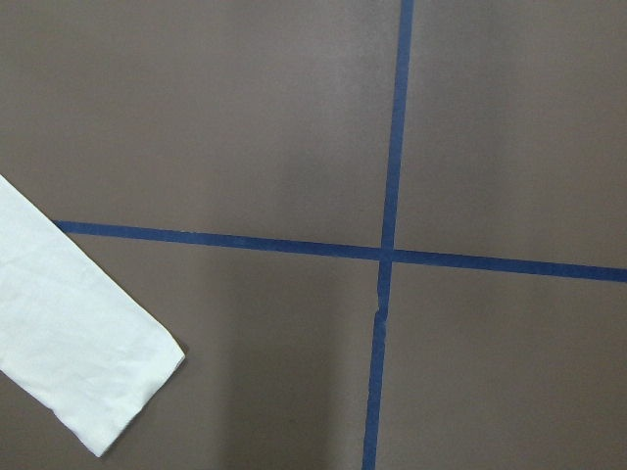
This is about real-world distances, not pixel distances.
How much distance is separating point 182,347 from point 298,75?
0.808ft

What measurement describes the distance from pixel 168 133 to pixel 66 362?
8.46 inches

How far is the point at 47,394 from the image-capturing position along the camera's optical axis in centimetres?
38.6

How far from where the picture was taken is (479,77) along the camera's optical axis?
36.2cm

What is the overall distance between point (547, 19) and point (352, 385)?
1.080ft

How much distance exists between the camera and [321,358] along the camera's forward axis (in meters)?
0.362

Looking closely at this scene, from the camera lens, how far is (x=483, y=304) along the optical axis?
350 millimetres

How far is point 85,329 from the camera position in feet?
1.267

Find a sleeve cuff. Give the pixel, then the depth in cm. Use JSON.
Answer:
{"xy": [87, 363], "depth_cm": 38.3}

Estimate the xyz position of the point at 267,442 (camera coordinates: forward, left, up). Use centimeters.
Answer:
(36.2, 3.7, -16.7)

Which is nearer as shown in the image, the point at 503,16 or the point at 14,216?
the point at 503,16

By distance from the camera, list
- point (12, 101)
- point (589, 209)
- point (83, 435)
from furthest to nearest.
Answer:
point (12, 101), point (83, 435), point (589, 209)

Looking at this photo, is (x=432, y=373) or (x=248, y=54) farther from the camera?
(x=248, y=54)

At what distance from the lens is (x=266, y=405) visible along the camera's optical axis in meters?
0.364

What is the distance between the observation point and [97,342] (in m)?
0.384

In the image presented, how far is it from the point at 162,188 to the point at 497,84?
0.946ft

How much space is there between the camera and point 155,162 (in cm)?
39.0

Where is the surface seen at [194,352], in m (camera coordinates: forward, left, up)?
(0.375, 0.100, -0.098)
